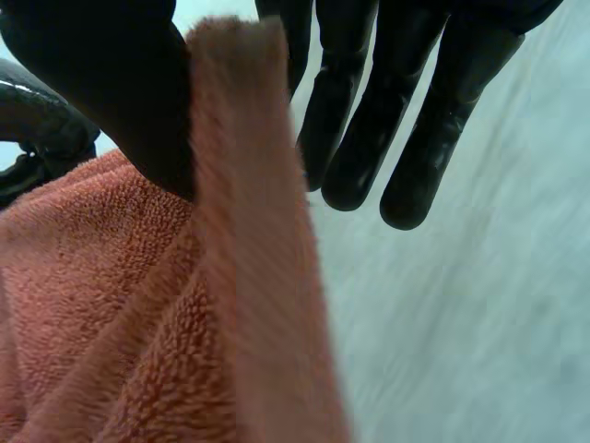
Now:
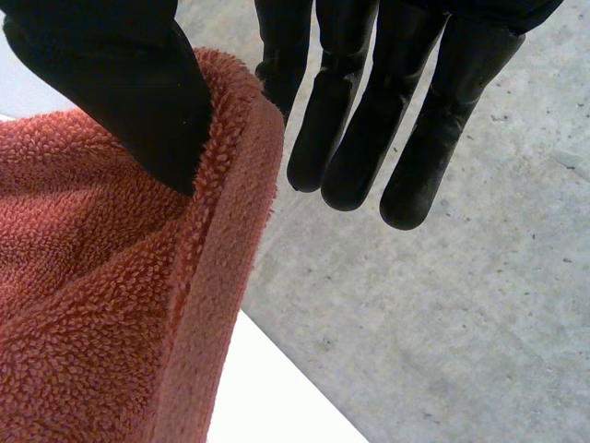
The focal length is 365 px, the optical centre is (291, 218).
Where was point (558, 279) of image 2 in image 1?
out of view
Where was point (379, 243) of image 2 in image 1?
[513, 415]
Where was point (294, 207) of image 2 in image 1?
[388, 383]
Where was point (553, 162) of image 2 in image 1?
out of view
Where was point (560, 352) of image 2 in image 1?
out of view
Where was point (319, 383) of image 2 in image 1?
out of view
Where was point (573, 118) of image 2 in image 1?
out of view
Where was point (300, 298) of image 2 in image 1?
out of view
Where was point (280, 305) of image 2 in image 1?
out of view
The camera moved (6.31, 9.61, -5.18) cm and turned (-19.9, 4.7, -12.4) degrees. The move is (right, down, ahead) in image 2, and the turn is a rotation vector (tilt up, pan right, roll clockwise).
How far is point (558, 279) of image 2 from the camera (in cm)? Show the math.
Match in image 1: out of view, so can't triangulate
Depth ≈ 56.3 cm
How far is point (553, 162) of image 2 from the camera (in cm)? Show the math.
Match in image 1: out of view, so can't triangulate
Depth ≈ 57.6 cm
